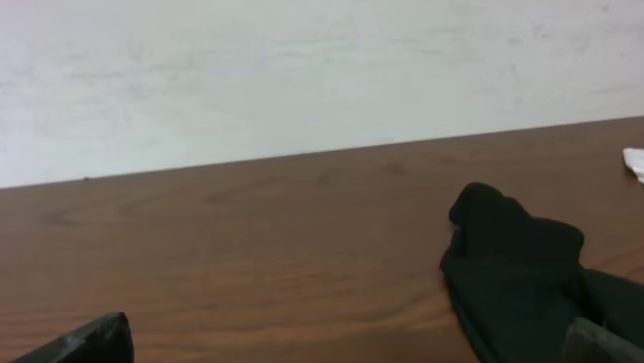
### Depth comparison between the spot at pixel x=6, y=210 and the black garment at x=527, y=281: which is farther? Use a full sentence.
Between the spot at pixel x=6, y=210 and the black garment at x=527, y=281, the one lying at greater depth is the spot at pixel x=6, y=210.

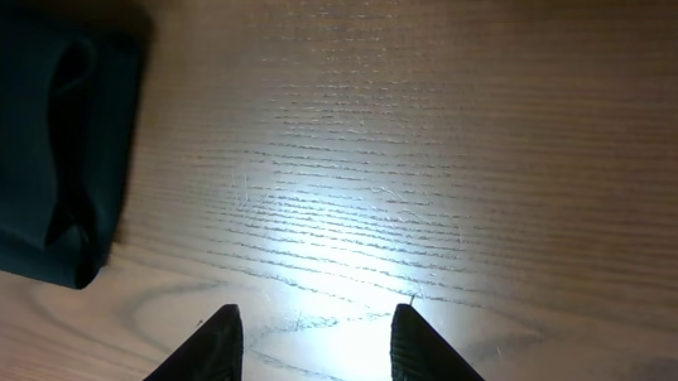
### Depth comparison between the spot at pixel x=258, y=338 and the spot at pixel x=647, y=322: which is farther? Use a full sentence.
Between the spot at pixel x=258, y=338 and the spot at pixel x=647, y=322, the one lying at greater depth is the spot at pixel x=258, y=338.

